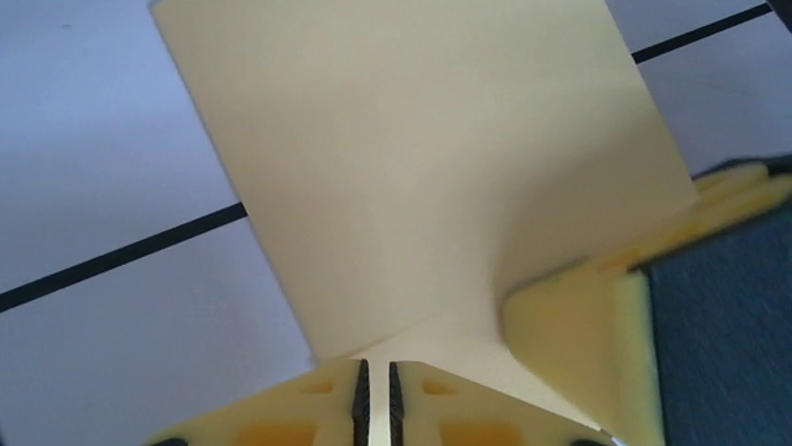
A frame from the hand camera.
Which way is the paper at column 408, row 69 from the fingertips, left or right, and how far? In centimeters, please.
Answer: 0.8 centimetres to the right
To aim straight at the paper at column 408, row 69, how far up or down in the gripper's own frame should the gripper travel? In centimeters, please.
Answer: 3.9 centimetres up
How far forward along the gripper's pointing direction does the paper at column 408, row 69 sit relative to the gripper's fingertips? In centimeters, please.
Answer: 8.1 centimetres
